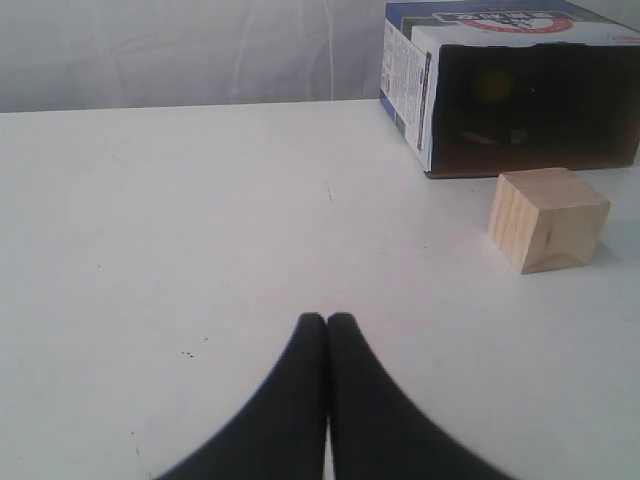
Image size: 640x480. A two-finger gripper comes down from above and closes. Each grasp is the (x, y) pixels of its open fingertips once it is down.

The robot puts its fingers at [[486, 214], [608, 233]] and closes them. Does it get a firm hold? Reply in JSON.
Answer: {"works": true}

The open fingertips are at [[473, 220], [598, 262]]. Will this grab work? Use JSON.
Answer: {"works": false, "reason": "slips"}

